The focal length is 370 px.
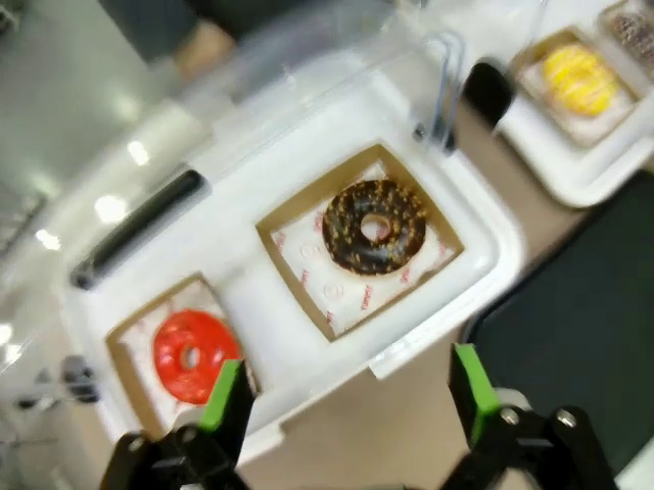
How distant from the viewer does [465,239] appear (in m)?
0.333

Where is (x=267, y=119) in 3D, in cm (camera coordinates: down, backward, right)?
(-6.5, -17.6, -3.0)

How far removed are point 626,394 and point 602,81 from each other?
35.8 cm

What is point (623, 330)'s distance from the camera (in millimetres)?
298

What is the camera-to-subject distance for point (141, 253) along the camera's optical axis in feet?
1.239

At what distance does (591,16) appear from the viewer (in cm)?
37.1

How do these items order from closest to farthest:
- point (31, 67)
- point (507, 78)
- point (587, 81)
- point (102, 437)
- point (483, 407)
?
point (483, 407) → point (507, 78) → point (587, 81) → point (102, 437) → point (31, 67)

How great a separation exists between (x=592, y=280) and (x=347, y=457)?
30.5cm

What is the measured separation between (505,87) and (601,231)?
0.609ft

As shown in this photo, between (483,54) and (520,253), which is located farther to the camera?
(483,54)

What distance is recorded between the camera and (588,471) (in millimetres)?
61

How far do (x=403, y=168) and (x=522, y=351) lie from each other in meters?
0.211

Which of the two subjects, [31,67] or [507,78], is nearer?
[507,78]

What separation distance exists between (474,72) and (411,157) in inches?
4.38

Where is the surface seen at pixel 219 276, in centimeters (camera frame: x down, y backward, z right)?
(2.6, -35.8, -10.7)

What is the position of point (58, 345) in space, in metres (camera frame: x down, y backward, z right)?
(0.126, -0.389, -0.355)

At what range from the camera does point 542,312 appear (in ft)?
1.041

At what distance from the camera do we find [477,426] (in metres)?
0.097

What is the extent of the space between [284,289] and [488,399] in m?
0.262

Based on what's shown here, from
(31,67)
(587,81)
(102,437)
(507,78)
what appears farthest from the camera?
(31,67)

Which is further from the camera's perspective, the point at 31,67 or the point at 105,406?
the point at 31,67

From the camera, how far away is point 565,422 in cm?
8.0

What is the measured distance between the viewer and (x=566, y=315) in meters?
0.313
